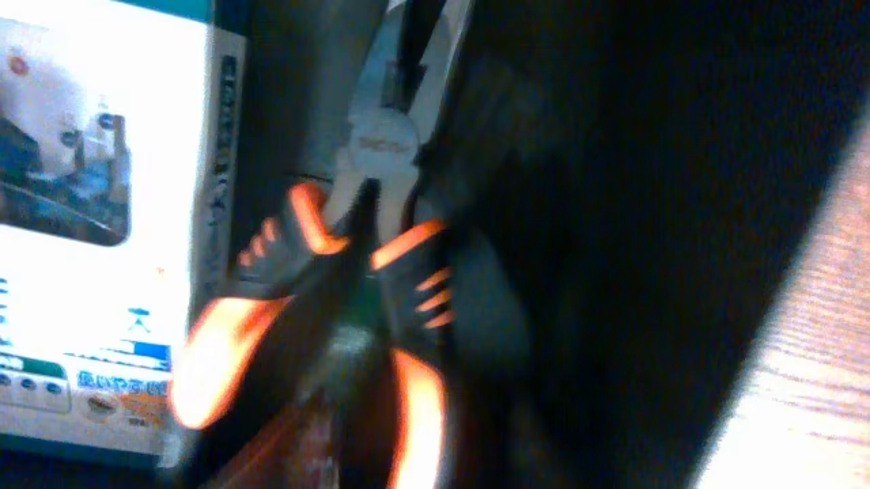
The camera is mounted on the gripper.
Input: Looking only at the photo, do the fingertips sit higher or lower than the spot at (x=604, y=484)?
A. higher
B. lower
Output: A. higher
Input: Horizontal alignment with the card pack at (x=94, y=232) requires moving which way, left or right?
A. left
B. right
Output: A. left
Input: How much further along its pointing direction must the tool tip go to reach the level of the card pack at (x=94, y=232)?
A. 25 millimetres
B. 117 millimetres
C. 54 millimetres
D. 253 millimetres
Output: A. 25 millimetres
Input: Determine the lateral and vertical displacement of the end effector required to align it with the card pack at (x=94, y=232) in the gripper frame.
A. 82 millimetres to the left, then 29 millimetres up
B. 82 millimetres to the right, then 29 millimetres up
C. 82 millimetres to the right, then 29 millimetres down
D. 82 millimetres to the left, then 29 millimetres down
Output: A. 82 millimetres to the left, then 29 millimetres up
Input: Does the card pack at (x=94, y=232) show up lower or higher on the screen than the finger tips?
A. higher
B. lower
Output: A. higher
